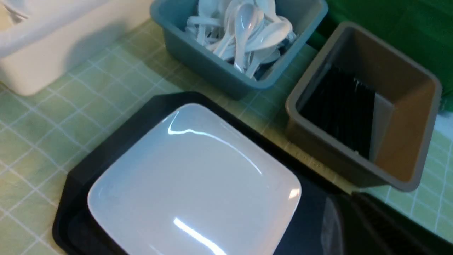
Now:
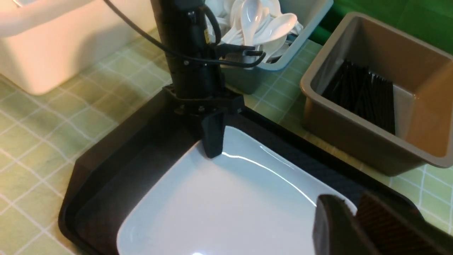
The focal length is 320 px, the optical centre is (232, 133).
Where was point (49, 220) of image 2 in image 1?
[43, 228]
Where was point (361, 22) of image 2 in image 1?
[353, 32]
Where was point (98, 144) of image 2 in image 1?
[89, 157]
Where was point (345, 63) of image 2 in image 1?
[333, 68]
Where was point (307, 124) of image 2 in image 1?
[289, 137]
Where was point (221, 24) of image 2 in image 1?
[214, 25]
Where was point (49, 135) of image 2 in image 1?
[39, 141]
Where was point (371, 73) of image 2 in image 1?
[356, 81]
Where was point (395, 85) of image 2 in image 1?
[377, 93]
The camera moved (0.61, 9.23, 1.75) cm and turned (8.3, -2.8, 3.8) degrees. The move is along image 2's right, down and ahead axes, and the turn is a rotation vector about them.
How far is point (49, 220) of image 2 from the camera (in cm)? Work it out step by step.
In image 1: (43, 228)
Lens distortion: small
Without the rotation = (43, 228) rotated by (-8.3, 2.8, -3.8) degrees = (62, 290)
Disparity in y = 290 − 220 = 70 px
Pixels from centre = 290 − 133 = 157 px
Depth = (focal length × move down − pixels from centre × move ahead) ÷ disparity = (320 × 9.23 − 157 × 1.75) ÷ 70 = (2953.6 − 274.75) ÷ 70 = 2678.85 ÷ 70 = 38.3 cm
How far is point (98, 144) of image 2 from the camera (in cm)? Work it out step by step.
In image 1: (89, 157)
Lens distortion: small
Without the rotation = (89, 157) rotated by (-8.3, 2.8, -3.8) degrees = (108, 213)
Disparity in y = 213 − 144 = 69 px
Pixels from centre = 213 − 133 = 80 px
Depth = (focal length × move down − pixels from centre × move ahead) ÷ disparity = (320 × 9.23 − 80 × 1.75) ÷ 69 = (2953.6 − 140) ÷ 69 = 2813.6 ÷ 69 = 40.8 cm
